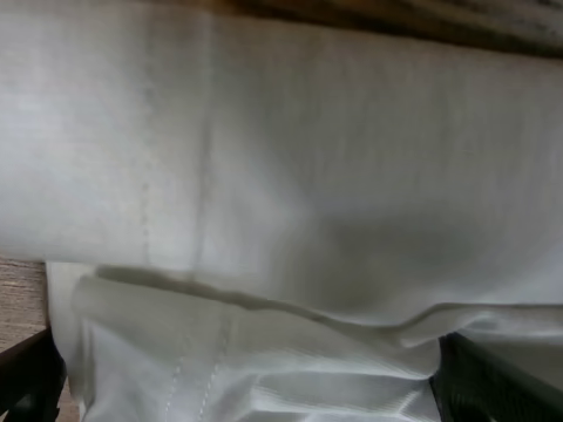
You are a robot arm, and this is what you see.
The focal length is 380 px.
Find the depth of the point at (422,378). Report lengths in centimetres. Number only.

8.9

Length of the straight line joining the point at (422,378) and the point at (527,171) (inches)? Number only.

2.0

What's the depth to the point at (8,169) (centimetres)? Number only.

5.9

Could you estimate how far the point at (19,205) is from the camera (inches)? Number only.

2.5

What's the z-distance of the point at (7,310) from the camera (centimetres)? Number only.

8.5

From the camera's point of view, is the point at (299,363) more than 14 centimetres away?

no

